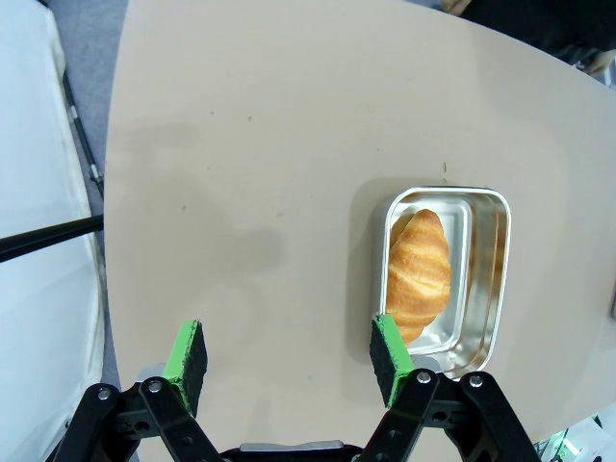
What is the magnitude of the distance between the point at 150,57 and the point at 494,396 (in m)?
0.333

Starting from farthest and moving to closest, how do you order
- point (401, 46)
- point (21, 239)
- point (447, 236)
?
point (21, 239) > point (447, 236) > point (401, 46)

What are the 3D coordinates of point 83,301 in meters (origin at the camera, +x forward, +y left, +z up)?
(1.025, 0.779, -0.229)

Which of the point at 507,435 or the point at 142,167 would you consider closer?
the point at 507,435

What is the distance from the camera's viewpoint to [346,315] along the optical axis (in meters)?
0.326

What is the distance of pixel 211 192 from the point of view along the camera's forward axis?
289mm

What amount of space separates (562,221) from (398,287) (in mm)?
262

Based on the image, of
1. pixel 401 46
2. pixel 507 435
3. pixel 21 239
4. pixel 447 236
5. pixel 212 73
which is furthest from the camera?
pixel 21 239

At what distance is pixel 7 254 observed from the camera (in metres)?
0.481

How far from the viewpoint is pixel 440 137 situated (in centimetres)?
31.3

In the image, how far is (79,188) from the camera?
1007mm

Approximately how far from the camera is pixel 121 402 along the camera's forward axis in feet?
0.285

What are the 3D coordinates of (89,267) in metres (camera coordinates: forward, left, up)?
(1.036, 0.751, -0.108)

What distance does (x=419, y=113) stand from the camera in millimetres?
306

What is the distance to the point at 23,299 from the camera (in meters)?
0.755

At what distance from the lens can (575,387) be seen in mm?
422

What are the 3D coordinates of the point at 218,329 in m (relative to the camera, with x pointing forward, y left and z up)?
(0.309, 0.083, -0.087)

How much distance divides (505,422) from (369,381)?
0.287 m

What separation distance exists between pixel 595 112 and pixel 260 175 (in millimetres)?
463

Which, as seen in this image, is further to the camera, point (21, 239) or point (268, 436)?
point (21, 239)

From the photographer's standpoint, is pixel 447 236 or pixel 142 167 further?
pixel 447 236

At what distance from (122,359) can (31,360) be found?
2.966 feet

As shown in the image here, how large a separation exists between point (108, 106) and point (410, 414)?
1.279 meters
